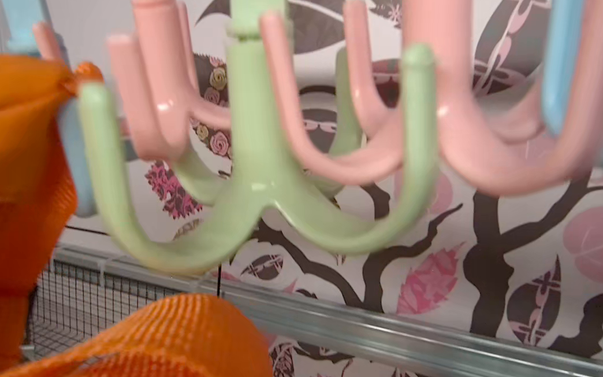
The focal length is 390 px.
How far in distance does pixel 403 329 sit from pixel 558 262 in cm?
13.2

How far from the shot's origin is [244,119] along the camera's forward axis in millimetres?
87

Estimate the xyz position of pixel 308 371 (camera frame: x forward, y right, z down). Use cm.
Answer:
(41.7, 0.5, 18.2)

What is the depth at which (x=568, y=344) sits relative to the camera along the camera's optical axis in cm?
32.7

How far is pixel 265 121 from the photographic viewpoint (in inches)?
3.44

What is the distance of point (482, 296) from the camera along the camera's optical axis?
0.343 m

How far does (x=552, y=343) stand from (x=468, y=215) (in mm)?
115

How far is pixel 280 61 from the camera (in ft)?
0.269

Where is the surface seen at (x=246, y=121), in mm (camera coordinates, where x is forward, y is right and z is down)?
(87, -13, -14)

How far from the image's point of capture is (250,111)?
0.284 feet

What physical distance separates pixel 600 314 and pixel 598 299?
1.2cm

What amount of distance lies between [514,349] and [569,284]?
0.064 meters

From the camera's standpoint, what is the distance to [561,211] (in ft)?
1.021

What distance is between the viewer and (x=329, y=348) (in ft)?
1.223

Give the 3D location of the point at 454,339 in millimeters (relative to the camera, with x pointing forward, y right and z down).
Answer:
(343, 129, 120)

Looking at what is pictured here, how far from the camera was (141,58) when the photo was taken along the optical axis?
102 millimetres
